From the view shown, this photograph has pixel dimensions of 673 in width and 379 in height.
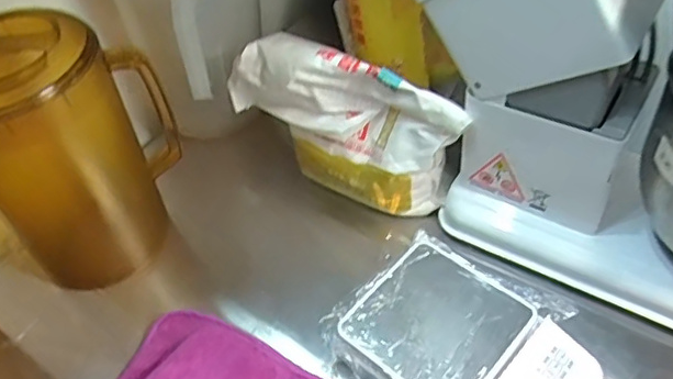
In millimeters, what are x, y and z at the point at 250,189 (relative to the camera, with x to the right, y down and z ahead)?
(-149, 0, 1067)

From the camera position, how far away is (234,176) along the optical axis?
41.66 inches

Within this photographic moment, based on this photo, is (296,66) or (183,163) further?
(183,163)

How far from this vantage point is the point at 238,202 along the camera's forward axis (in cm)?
109.3

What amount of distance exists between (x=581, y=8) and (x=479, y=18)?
0.324 ft

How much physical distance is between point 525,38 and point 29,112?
0.471 m

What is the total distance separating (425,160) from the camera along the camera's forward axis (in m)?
0.709

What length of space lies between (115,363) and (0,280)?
0.178 metres

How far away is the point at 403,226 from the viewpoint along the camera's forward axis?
796mm

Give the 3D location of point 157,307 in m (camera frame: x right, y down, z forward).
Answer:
(-0.230, 0.151, 0.790)

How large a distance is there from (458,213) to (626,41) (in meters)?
0.291

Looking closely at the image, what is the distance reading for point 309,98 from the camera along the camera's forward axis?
2.384ft

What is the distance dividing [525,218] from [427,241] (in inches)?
4.67

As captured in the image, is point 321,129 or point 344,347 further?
point 321,129

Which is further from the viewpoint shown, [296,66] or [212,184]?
[212,184]

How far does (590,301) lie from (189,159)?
67.3 centimetres

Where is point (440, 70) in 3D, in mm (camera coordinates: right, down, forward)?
(140, -159, 826)

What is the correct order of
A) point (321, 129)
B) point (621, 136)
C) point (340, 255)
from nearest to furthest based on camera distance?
point (621, 136) → point (321, 129) → point (340, 255)

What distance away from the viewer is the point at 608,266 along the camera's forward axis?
66.0 centimetres

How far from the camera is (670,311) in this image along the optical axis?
0.632 m

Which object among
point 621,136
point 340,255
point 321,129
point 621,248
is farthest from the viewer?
point 340,255

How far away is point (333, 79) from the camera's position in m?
0.701

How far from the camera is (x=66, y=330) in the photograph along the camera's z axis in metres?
0.762
